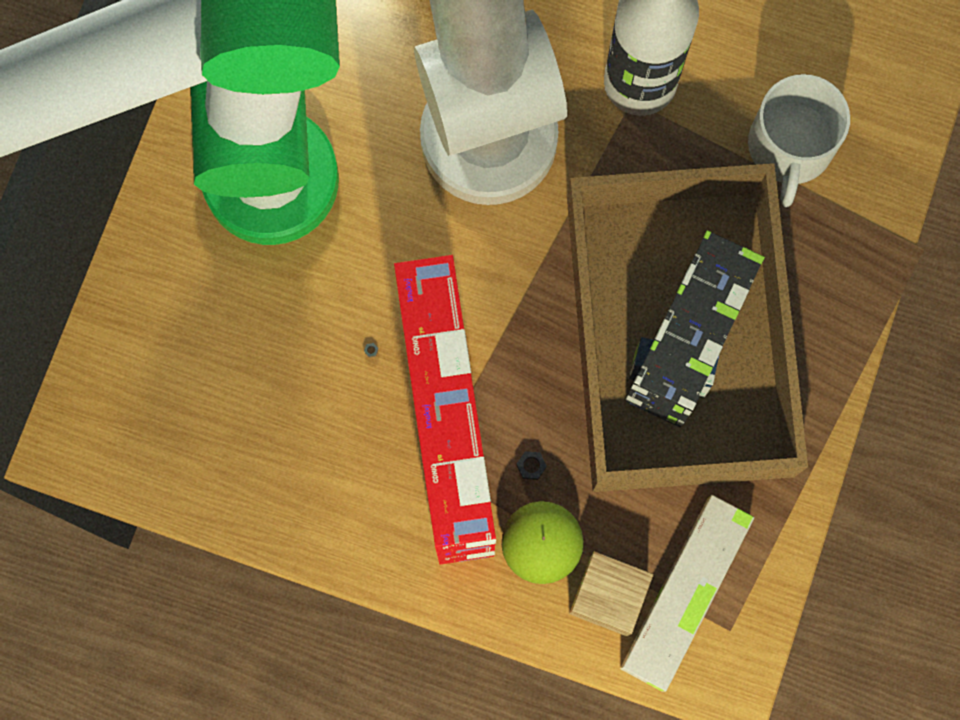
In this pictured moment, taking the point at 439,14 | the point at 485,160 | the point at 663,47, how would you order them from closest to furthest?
the point at 439,14 < the point at 663,47 < the point at 485,160

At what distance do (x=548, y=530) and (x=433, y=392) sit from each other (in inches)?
7.59

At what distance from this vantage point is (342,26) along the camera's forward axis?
186.0 centimetres

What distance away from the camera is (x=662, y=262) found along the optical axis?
180.7 centimetres

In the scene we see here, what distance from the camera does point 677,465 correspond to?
1.77m

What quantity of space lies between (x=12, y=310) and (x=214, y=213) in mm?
250

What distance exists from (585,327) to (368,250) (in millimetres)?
247

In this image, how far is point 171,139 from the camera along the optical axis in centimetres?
183.6

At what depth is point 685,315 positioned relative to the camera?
1.69 metres

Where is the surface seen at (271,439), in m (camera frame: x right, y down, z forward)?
(-0.207, 0.079, 1.776)

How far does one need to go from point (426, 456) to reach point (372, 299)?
10.78 inches

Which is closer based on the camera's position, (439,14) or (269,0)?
(269,0)

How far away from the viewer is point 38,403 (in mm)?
1782

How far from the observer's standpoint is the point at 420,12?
1.86m

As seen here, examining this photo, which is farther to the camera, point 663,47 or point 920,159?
point 920,159

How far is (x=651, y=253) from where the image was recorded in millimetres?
1808

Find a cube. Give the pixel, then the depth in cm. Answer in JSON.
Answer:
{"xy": [611, 594], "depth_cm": 168.5}

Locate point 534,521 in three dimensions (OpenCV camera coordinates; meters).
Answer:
(0.051, 0.152, 1.689)

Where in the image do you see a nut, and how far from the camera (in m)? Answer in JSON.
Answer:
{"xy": [533, 456], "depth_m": 1.757}
